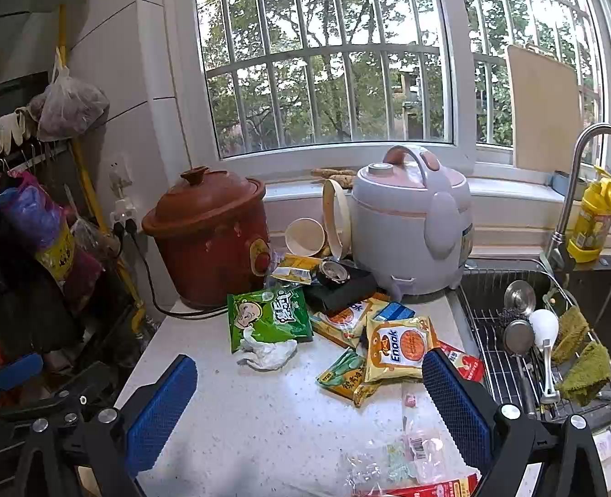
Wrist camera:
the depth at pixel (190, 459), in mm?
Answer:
244 millimeters
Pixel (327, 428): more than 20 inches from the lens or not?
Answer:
No
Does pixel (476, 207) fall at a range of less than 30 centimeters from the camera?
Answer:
No
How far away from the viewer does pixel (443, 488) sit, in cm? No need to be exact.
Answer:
18 centimeters
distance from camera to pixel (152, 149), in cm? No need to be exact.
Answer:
58 centimeters
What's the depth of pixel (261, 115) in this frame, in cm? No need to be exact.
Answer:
72 centimeters
